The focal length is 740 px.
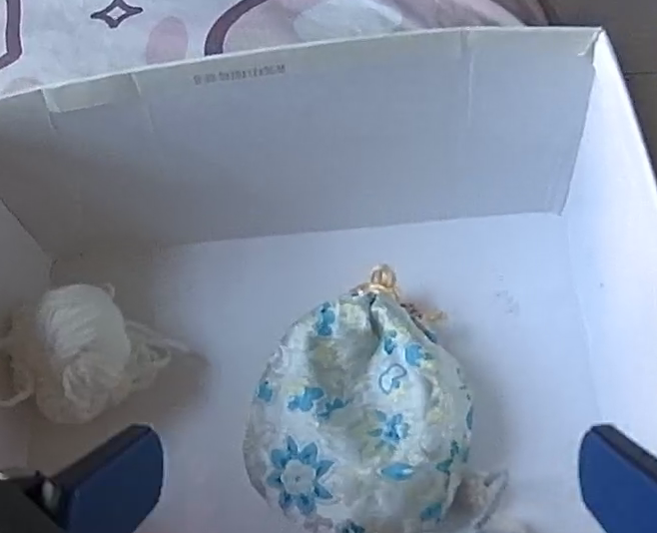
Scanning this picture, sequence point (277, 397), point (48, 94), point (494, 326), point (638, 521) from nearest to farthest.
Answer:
point (638, 521) < point (48, 94) < point (277, 397) < point (494, 326)

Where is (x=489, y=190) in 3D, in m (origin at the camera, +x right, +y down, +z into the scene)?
(0.072, -0.034, 0.324)

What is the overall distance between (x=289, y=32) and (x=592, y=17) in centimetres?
34.7

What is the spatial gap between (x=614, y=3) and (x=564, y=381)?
1.573 feet

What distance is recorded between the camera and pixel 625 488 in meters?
0.106

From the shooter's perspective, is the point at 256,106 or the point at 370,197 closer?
the point at 256,106

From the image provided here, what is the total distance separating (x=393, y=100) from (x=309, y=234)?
0.095 m

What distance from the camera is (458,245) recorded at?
33.7 cm

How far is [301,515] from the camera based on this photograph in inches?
10.78

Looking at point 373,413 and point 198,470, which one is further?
point 198,470

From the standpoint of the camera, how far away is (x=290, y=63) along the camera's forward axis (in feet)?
0.847

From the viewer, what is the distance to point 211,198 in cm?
32.5

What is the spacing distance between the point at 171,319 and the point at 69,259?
0.070 m

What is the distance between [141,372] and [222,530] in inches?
3.03

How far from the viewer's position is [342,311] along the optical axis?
0.289 meters

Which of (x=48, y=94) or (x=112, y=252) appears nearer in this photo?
(x=48, y=94)

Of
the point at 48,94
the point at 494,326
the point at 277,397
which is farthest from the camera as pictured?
the point at 494,326

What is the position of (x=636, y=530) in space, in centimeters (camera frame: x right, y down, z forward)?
(4.6, 4.0, 10.0)

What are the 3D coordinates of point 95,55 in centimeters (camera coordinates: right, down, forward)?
(-15.1, -13.4, 44.6)

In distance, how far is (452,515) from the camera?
0.888ft

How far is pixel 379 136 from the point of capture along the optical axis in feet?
0.961

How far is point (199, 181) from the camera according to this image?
0.315 m

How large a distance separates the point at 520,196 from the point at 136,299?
186 millimetres
